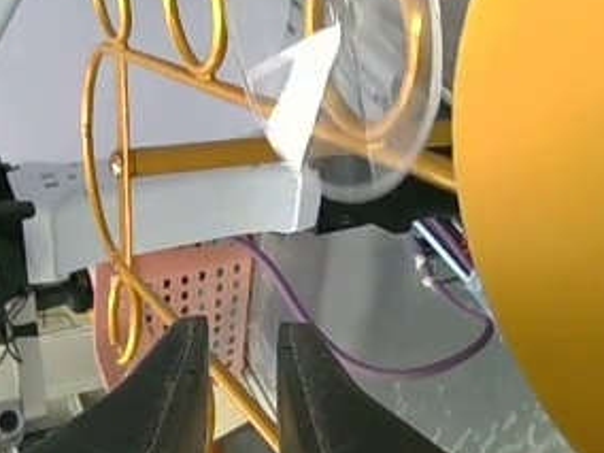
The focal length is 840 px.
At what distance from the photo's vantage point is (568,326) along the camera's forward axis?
0.325 feet

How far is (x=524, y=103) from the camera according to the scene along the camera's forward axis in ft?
0.308

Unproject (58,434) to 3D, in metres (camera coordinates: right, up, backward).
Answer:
(-0.027, -0.023, -0.090)

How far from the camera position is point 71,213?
0.474 meters

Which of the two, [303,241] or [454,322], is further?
[303,241]

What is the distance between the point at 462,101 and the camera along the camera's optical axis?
102 millimetres

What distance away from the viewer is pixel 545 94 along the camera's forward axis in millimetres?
91

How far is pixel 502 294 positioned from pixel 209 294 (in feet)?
2.997

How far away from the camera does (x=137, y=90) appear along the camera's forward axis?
2.709 ft

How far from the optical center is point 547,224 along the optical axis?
0.097 meters

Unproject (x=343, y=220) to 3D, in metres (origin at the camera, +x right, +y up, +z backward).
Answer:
(0.028, 0.004, -0.574)

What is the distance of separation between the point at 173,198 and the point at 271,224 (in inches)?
3.01

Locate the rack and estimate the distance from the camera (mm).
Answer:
[198, 154], 297 mm

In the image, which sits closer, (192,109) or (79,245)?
(79,245)

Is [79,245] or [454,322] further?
[454,322]

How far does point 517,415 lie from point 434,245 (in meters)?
0.151

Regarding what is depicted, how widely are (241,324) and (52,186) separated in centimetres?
59.5

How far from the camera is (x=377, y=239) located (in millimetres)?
784
